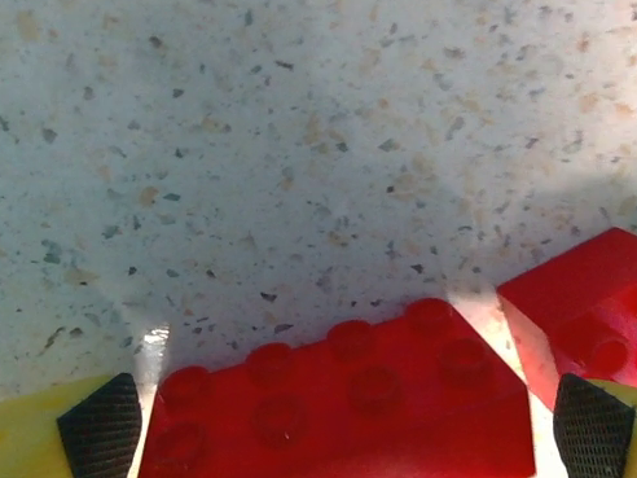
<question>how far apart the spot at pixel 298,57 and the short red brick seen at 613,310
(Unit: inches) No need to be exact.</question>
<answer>The distance is about 3 in.</answer>
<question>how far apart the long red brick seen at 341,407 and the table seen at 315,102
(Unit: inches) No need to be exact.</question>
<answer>The distance is about 2 in.</answer>
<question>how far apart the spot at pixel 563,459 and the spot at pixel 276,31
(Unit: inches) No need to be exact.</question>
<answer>The distance is about 4 in.</answer>
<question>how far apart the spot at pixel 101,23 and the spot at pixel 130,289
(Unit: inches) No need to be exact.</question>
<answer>The distance is about 2 in.</answer>
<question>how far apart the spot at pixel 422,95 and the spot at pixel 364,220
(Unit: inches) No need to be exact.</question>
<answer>The distance is about 1 in.</answer>
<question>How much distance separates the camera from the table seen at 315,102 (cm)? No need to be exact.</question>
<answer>The depth is 9 cm.</answer>
